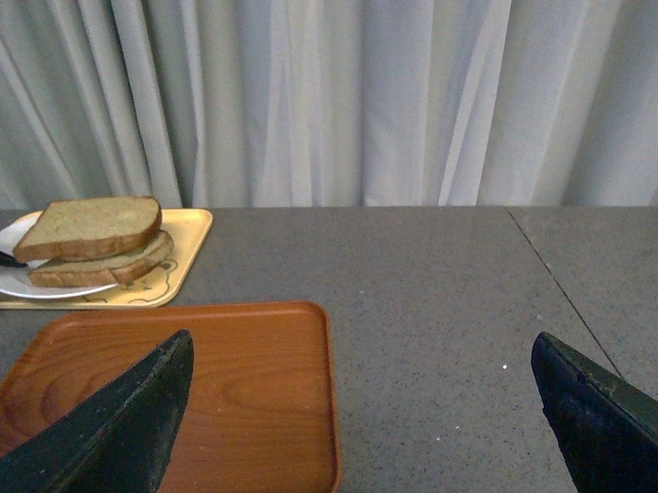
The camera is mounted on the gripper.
- tabletop visible? (yes/no)
- Yes
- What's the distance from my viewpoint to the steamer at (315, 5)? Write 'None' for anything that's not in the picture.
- None
- If I drew a straight line from the spot at (51, 433) to the spot at (107, 226), how long would it be?
- The distance of the spot at (51, 433) from the spot at (107, 226) is about 47.5 centimeters.
